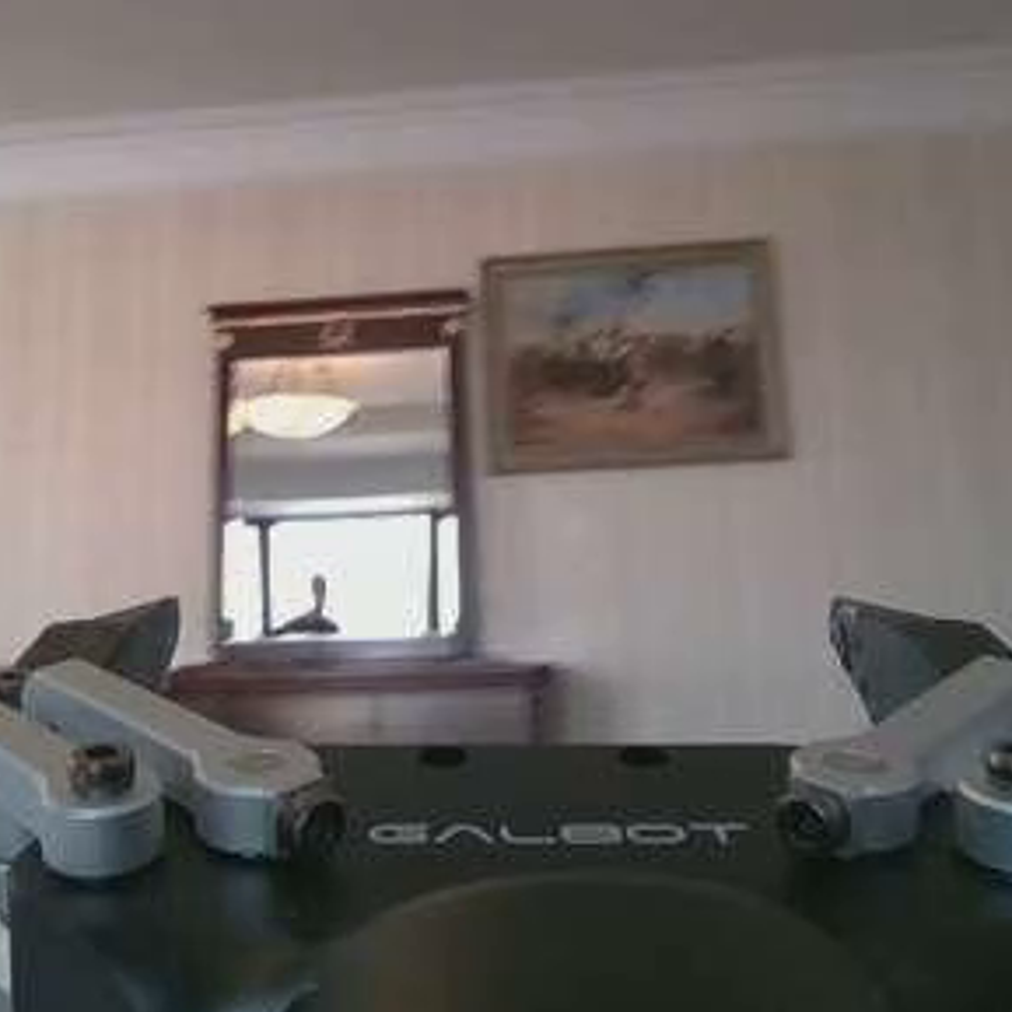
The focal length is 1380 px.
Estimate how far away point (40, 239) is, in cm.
401.9
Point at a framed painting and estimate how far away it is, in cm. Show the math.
Pixel: (635, 355)
Edges: (489, 366), (779, 348)
Size in the image = sqrt((779 - 489)**2 + (366 - 348)**2) = 291 px
Real size ~ 77.1 cm
Distance = focal length * real size / size in the image = 1380 * 77.1 / 291 = 365.6 cm
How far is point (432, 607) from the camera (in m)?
3.557
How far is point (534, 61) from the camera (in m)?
3.729
